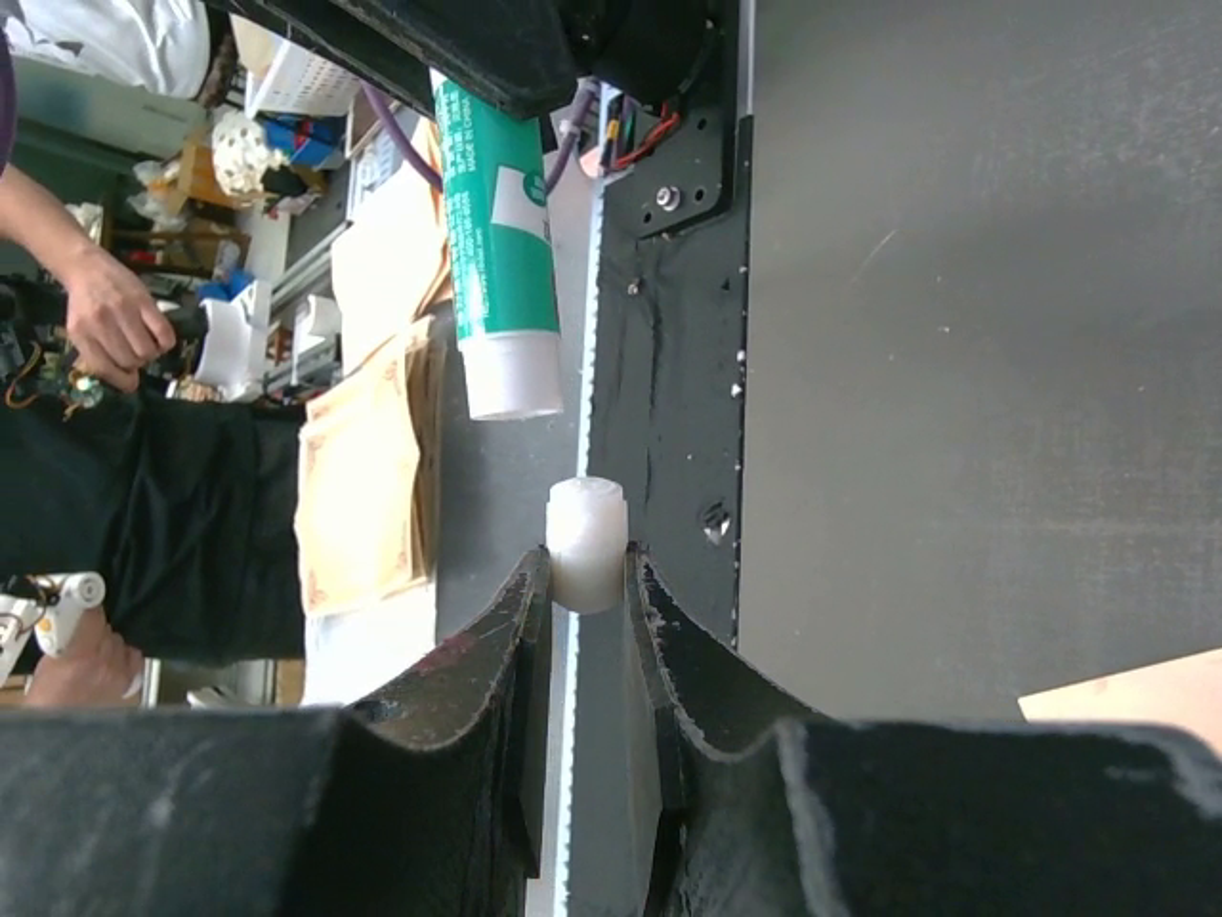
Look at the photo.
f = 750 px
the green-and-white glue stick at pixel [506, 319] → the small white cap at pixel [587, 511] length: 1.5 inches
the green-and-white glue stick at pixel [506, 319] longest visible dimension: 2.2 inches
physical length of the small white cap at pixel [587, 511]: 1.0 inches
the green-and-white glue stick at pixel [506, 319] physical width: 0.7 inches
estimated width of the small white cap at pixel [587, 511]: 0.6 inches
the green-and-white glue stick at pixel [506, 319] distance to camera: 5.2 inches
